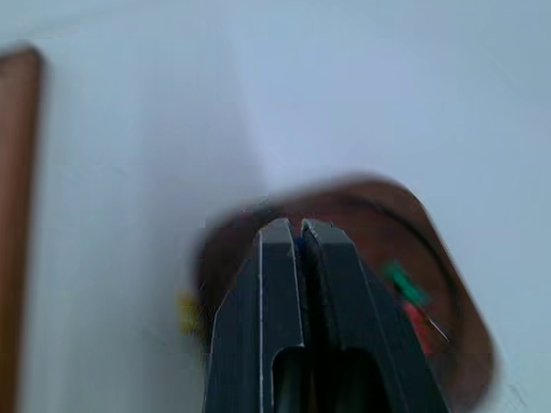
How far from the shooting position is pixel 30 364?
0.143m

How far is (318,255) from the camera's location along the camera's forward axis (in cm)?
7.4

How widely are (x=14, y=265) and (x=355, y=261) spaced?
155mm

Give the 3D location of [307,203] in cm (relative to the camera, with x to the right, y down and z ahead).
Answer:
(1.4, -0.1, 16.6)

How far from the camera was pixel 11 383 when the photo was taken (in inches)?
5.41

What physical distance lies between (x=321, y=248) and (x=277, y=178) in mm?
106

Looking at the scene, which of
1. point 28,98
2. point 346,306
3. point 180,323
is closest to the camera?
point 346,306

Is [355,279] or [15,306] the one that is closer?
[355,279]

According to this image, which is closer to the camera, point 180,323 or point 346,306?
point 346,306

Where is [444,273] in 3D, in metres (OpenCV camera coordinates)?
(0.060, 0.024, 0.140)

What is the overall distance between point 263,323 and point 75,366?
0.120 meters

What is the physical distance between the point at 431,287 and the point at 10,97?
0.785 ft

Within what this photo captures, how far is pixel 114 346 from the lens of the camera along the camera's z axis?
0.147m

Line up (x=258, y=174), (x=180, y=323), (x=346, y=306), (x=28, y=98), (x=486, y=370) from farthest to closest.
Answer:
(x=28, y=98)
(x=258, y=174)
(x=180, y=323)
(x=486, y=370)
(x=346, y=306)

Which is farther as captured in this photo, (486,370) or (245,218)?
(245,218)

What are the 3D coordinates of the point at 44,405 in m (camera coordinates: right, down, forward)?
(-0.085, 0.073, 0.137)

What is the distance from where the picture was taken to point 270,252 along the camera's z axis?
0.074 m

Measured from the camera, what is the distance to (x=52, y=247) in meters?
0.172

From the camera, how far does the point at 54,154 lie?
0.652 ft

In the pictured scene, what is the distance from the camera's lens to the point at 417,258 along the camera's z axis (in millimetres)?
144

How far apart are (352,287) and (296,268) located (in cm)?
1.1

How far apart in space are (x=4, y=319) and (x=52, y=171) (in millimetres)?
78

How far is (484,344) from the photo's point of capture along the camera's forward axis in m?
0.127
